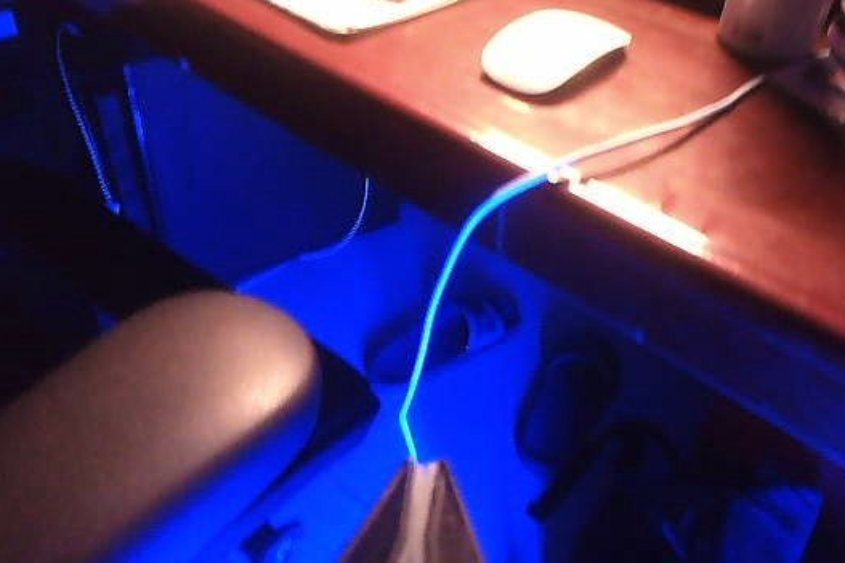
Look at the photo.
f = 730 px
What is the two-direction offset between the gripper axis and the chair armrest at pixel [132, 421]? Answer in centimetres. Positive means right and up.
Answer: (-12.7, -13.1)
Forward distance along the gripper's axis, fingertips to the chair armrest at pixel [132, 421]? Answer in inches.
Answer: 5.1
